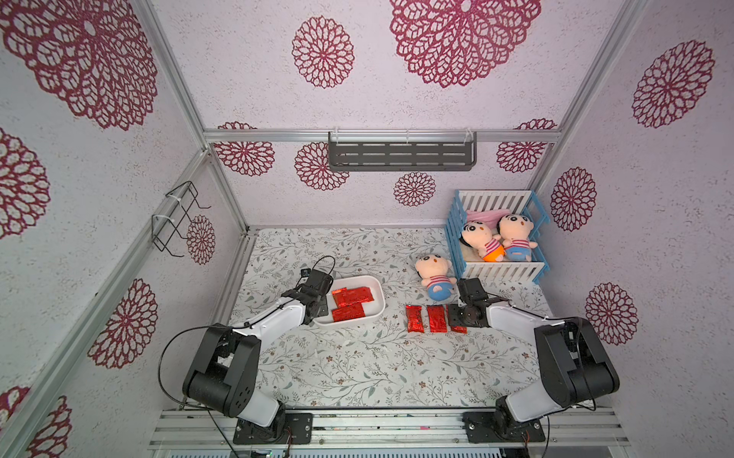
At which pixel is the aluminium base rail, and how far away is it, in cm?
(179, 429), 76.5 cm
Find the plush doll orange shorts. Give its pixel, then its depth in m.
(478, 236), 1.030 m
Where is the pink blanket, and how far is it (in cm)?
(491, 218), 111.7 cm
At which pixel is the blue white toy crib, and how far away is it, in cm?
(521, 201), 110.4 cm
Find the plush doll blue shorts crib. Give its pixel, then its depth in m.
(515, 229), 1.020 m
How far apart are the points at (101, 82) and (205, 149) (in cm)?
36.0
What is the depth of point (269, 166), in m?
1.055
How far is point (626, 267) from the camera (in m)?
0.745
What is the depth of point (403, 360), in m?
0.874
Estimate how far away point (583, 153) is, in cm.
88.5
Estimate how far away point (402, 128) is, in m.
0.951
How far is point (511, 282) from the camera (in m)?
1.056
